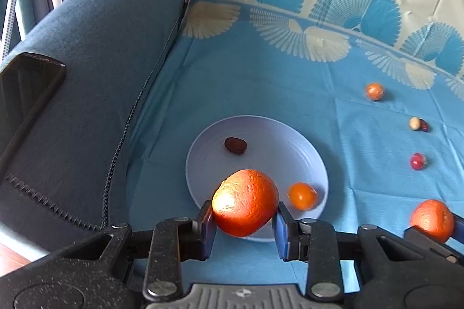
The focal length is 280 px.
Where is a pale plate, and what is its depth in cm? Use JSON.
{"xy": [276, 145], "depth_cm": 42.9}
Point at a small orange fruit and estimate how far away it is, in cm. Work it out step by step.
Pixel: (303, 195)
Opposite edges: (302, 182), (302, 210)
Size in pixels = 210 - 182 = 28 px
True size ≈ 3.8 cm
Distance = focal length · true size / size in pixels = 280 · 3.8 / 28 = 38.0 cm
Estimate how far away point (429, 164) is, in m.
0.477
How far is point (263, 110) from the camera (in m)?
0.488
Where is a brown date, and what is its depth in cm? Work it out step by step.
Pixel: (235, 145)
Opposite edges: (224, 142), (246, 149)
Size in pixels = √((246 - 224)² + (149 - 142)²) = 23 px
True size ≈ 3.3 cm
Distance = focal length · true size / size in pixels = 280 · 3.3 / 23 = 40.2 cm
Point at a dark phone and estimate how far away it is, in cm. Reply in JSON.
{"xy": [7, 119], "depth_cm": 18.5}
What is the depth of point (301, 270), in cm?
32.4
